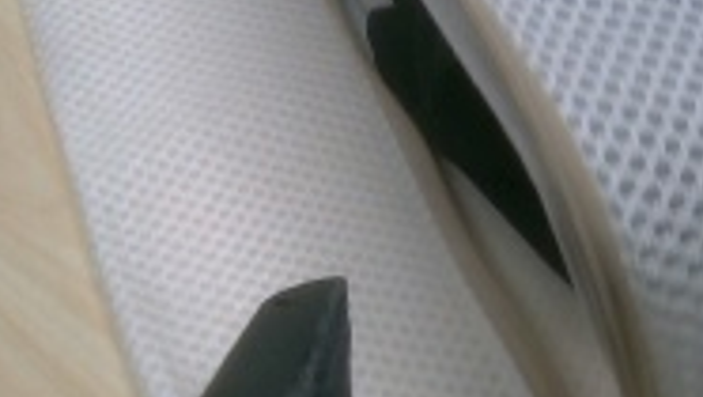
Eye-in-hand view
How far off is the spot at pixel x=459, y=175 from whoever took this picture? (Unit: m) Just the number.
0.209
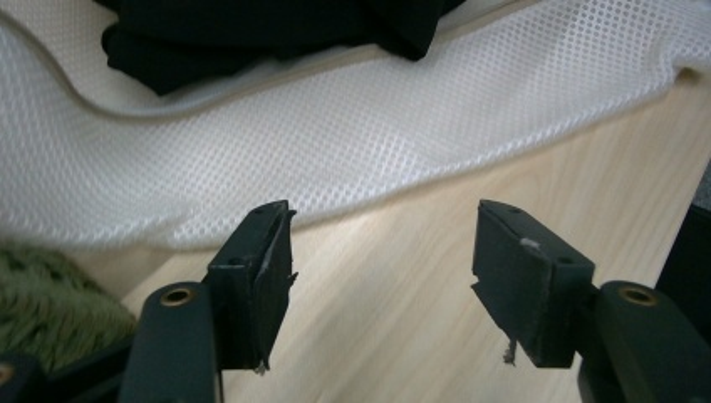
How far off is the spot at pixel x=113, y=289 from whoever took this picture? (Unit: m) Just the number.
0.149
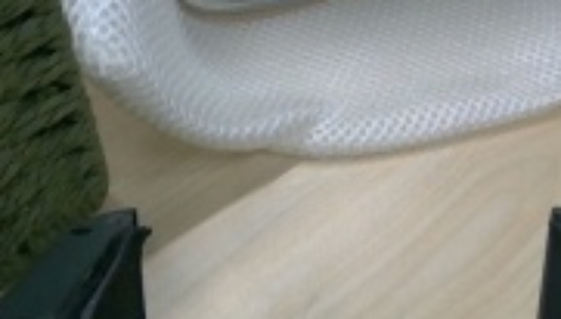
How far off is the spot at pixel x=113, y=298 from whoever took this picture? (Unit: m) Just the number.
0.083
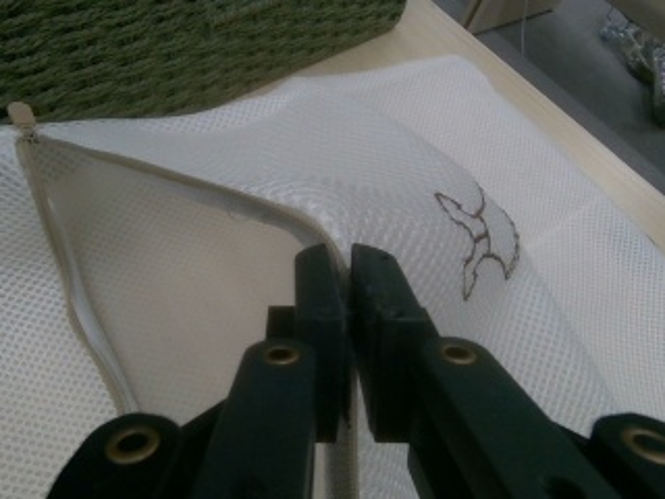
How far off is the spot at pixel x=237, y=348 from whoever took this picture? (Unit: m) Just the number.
0.237
